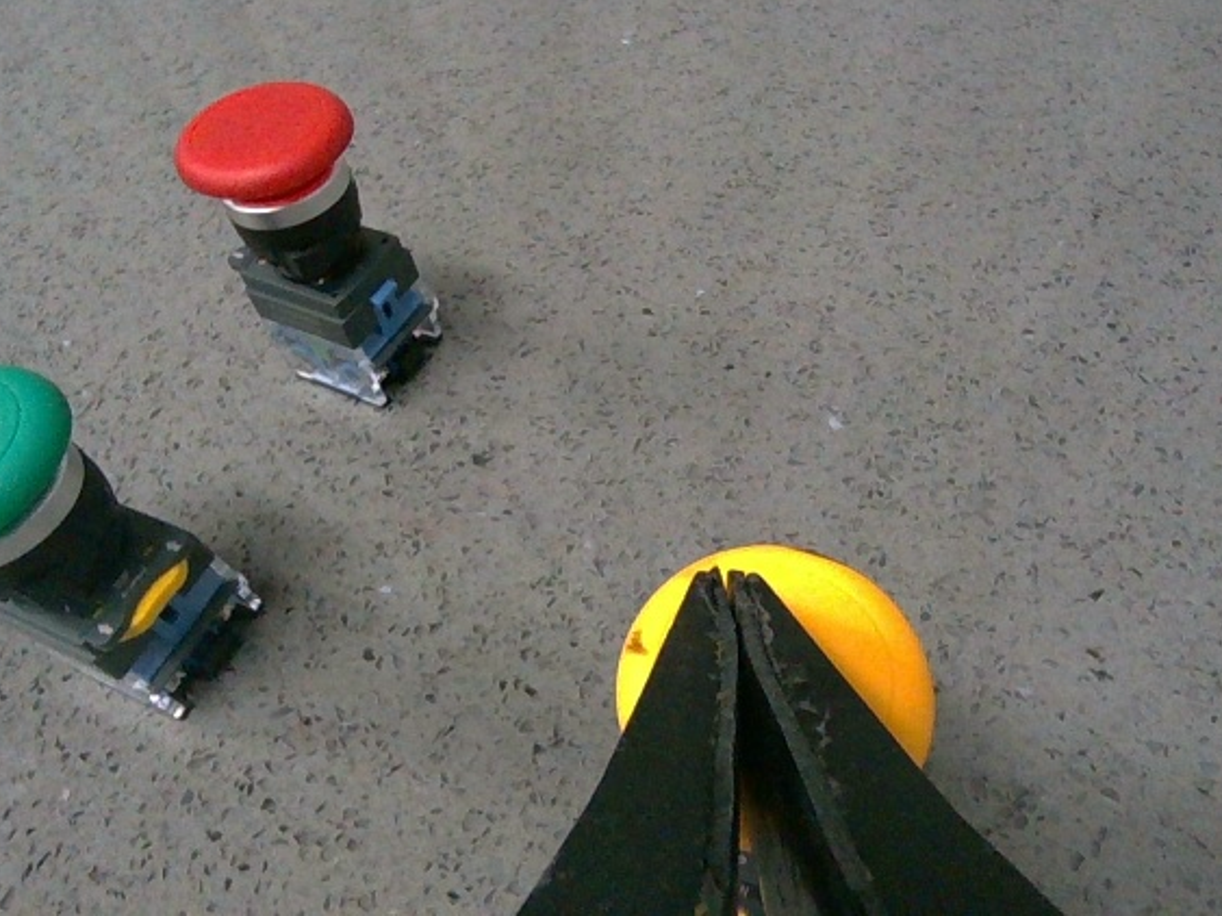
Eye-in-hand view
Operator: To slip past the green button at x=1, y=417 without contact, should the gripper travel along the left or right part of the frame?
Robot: right
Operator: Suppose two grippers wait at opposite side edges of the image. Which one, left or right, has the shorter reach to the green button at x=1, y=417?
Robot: left
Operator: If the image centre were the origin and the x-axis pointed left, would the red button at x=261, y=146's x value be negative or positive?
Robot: positive
